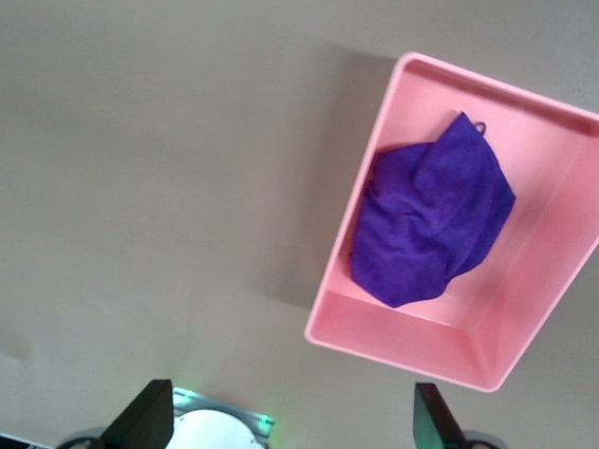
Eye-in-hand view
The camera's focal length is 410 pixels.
If this picture were projected onto a translucent screen, which side would the purple cloth at (438,198) be on for someone watching from behind it: right or left? left
To centre the purple cloth at (438,198) in the shot, which way should the camera pan, right or left? right
